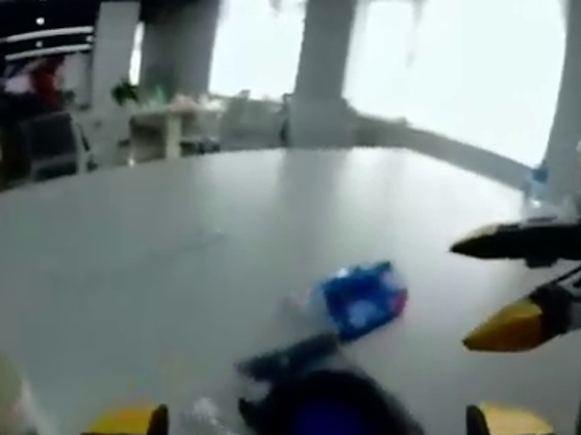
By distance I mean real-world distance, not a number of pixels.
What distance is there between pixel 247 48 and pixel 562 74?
3.312 meters

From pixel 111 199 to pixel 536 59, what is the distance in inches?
93.34

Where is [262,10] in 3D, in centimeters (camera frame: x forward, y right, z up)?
(339.0, -36.2, 245.9)

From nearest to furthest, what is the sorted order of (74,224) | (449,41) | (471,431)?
1. (471,431)
2. (74,224)
3. (449,41)

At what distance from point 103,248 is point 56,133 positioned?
74.31 inches

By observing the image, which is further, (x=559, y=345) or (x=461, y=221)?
(x=461, y=221)

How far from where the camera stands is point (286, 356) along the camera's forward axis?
277mm

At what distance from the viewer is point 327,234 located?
60.9 cm

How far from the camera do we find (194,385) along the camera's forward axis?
264 millimetres

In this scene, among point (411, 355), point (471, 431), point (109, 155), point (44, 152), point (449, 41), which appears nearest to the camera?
point (471, 431)

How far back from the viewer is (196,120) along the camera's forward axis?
125.77 inches

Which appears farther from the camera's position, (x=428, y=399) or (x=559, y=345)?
(x=559, y=345)

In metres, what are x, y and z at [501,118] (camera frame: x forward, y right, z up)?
(1.842, 1.364, 0.712)

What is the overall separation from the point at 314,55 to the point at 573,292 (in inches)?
128.14

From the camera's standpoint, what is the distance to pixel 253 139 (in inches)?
111.25

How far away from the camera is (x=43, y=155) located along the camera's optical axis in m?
1.792

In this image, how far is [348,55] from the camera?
2694 mm

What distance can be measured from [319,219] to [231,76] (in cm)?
384.8

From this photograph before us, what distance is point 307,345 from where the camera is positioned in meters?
0.293

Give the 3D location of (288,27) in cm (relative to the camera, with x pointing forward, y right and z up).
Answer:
(316.6, -6.0, 204.2)

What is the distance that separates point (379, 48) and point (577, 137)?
165.8 centimetres

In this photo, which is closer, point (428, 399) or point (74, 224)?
point (428, 399)

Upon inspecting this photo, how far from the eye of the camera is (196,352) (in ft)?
0.997
